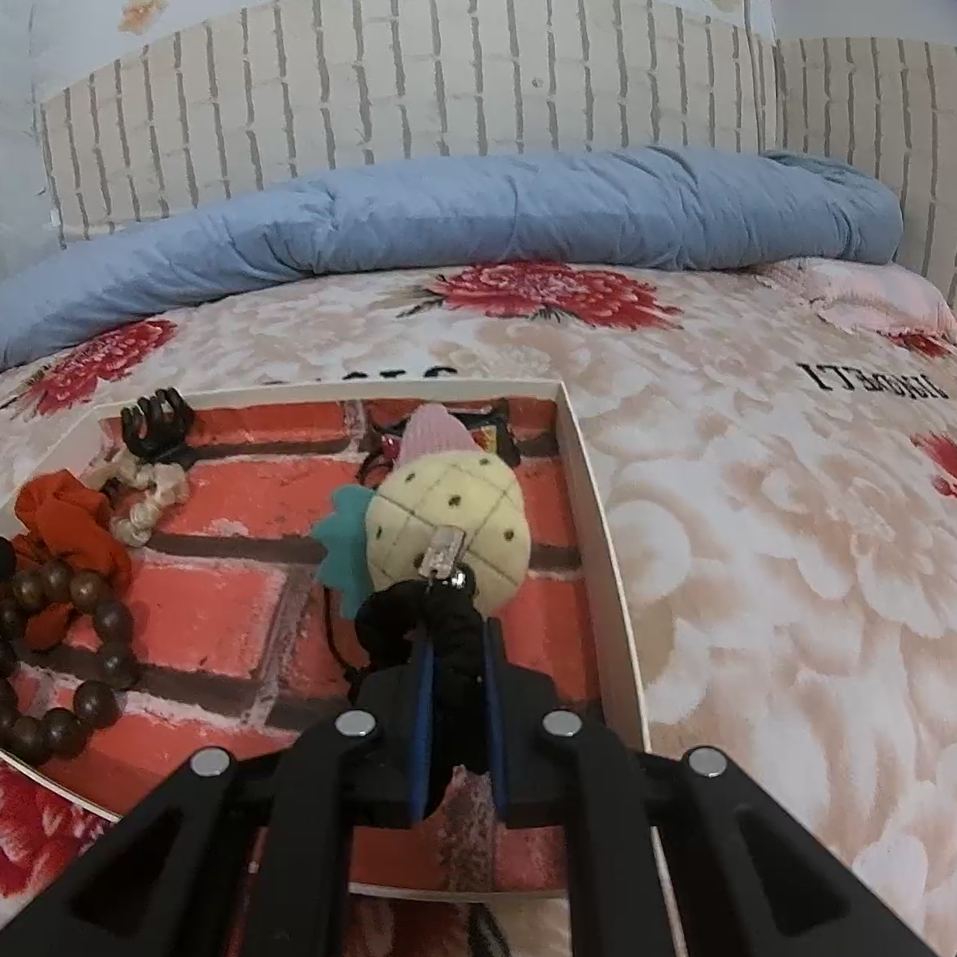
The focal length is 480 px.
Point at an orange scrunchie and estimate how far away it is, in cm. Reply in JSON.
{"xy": [65, 514], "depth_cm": 15.7}
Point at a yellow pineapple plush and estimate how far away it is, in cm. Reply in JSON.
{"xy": [469, 490], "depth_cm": 14.1}
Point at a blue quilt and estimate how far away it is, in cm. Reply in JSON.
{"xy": [649, 207], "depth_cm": 52.5}
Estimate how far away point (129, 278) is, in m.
0.519
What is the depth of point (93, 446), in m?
0.272
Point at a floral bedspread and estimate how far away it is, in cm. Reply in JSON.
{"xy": [839, 518], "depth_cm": 19.6}
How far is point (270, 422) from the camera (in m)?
0.275
